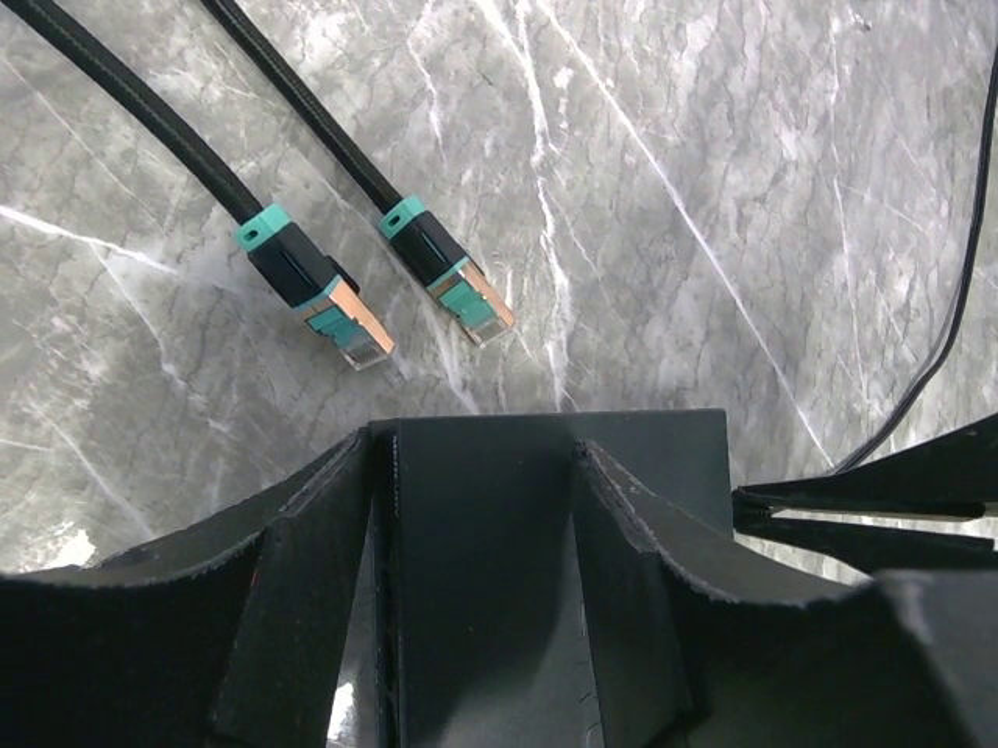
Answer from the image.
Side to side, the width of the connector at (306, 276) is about 0.6 inches.
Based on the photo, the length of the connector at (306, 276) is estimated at 1.7 inches.
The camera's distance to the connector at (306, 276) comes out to 5.3 inches.
